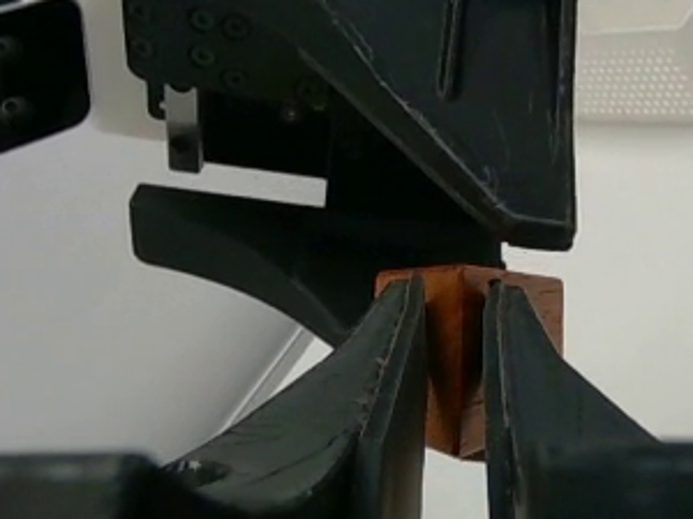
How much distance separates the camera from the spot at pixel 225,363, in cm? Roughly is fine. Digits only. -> 85
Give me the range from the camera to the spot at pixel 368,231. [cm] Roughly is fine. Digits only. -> 23
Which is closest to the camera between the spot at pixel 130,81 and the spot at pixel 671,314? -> spot at pixel 130,81
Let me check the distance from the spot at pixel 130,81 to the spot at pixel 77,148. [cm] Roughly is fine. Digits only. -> 53
